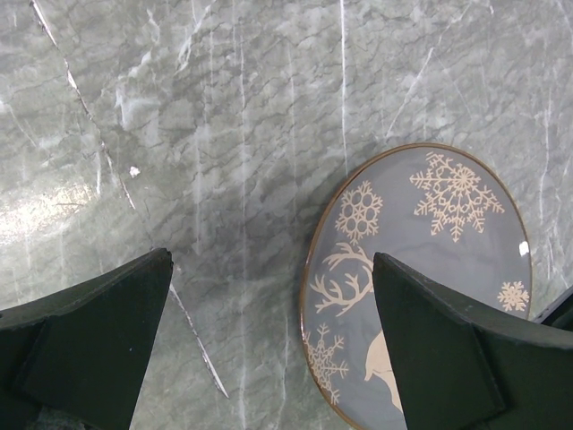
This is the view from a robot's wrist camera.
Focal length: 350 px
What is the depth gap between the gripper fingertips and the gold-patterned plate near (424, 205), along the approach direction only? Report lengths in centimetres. 9.4
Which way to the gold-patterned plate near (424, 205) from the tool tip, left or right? right
